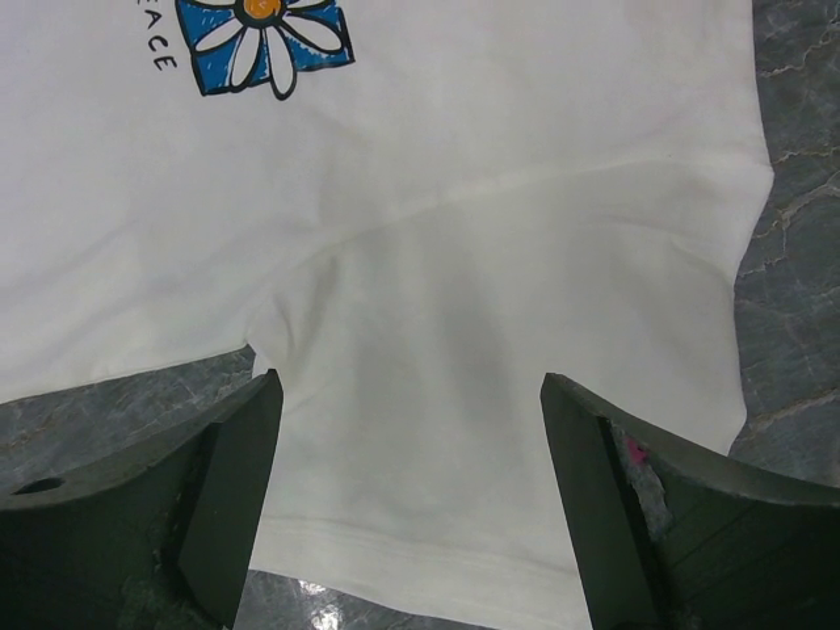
sideways move needed to align with the white t-shirt located at 441,202, in centimeters?

1.3 centimeters right

Distance from the jaw tips to the white t-shirt located at 441,202 along the approach axis?
(a) 16.0 centimeters
(b) 9.7 centimeters

b

